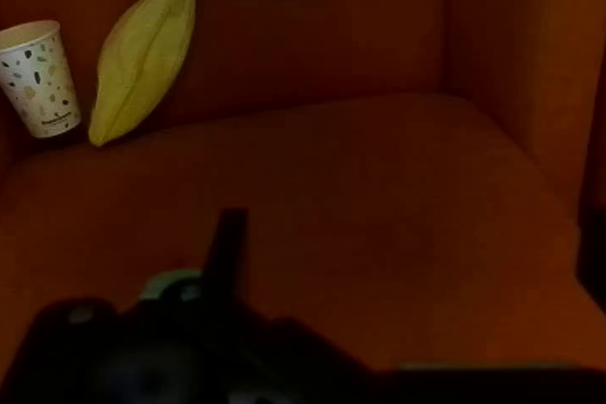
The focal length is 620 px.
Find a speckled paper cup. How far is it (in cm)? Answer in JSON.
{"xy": [19, 50], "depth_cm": 63.7}
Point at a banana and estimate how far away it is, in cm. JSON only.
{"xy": [143, 53], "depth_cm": 68.7}
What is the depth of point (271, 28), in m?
0.75
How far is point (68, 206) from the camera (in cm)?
62.3
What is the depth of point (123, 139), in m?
0.74
